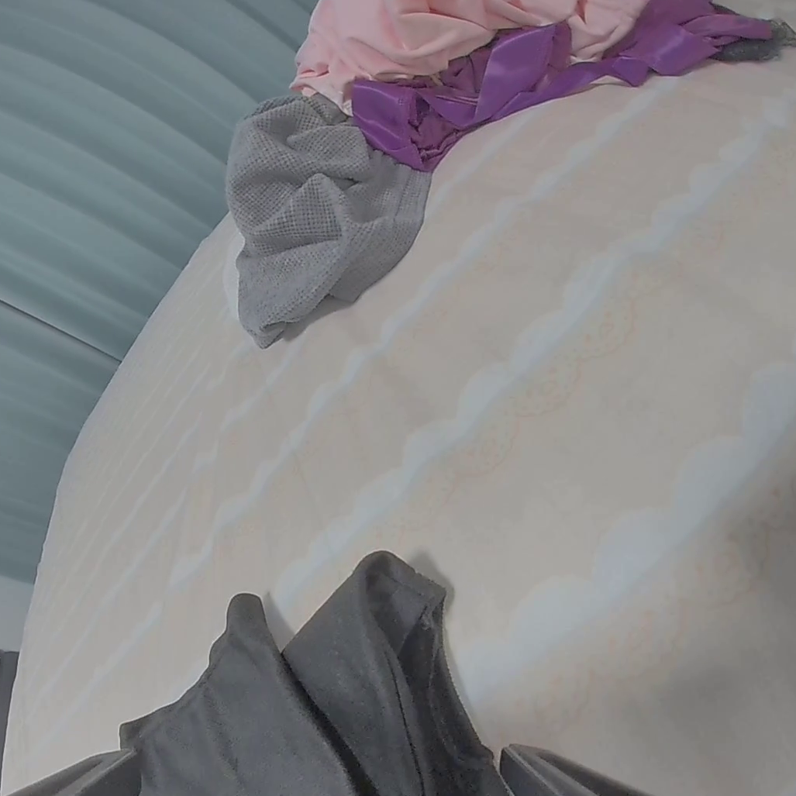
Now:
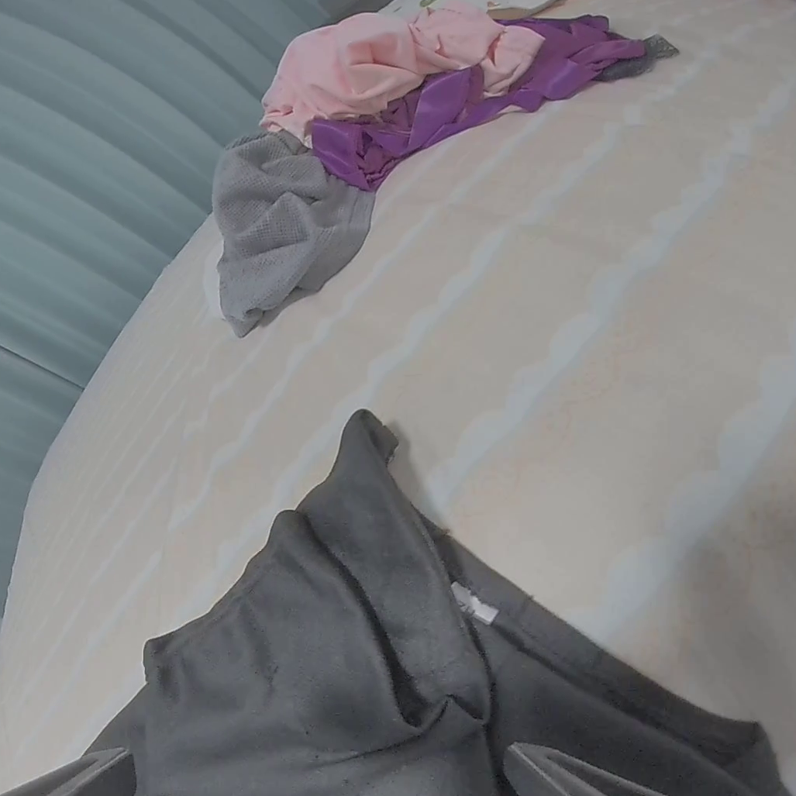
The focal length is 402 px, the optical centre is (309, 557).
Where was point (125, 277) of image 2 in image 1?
[164, 246]
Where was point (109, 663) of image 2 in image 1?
[108, 707]
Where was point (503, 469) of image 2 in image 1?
[568, 684]
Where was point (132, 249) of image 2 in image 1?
[170, 217]
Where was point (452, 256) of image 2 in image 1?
[535, 284]
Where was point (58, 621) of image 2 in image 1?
[71, 633]
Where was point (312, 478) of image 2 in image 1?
[320, 592]
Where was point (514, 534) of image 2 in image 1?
hidden
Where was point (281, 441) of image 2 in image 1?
[290, 520]
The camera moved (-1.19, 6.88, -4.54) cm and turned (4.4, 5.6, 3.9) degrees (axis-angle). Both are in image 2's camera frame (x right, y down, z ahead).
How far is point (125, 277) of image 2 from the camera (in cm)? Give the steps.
Same point in image 1: (164, 246)
Lens distortion: too large to triangulate
Depth: about 114.6 cm
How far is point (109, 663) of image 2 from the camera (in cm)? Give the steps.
Same point in image 1: (108, 707)
Lens distortion: too large to triangulate
Depth: about 31.5 cm
